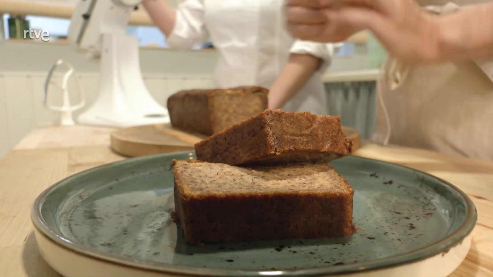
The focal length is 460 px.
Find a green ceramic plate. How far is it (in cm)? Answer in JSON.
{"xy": [160, 245], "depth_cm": 26.2}
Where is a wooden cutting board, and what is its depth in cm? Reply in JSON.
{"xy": [172, 140], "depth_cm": 52.3}
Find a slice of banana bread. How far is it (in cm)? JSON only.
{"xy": [260, 202], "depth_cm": 28.1}
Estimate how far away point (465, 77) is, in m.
0.507
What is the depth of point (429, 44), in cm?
39.2
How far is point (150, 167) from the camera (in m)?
0.393
